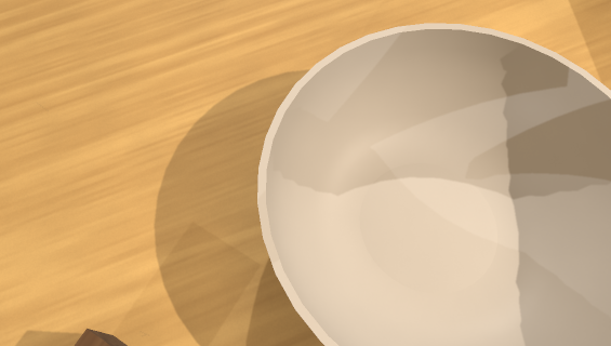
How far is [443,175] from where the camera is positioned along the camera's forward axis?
219 millimetres

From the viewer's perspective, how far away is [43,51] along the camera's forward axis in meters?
0.229

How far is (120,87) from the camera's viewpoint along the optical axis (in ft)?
0.739

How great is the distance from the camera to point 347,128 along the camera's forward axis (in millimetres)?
213

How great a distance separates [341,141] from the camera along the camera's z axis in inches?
8.35

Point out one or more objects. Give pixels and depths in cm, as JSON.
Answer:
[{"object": "bowl", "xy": [476, 223], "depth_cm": 21.2}]

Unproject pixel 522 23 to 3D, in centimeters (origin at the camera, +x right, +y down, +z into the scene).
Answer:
(11.3, -7.9, 26.5)

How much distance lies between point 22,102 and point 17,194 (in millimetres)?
50

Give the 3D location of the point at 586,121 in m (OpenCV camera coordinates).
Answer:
(0.112, -0.020, 0.204)

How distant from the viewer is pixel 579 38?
26.5 centimetres

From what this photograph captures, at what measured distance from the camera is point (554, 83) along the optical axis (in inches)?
8.11

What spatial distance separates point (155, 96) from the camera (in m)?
0.225

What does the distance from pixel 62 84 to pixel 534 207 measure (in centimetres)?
22.9
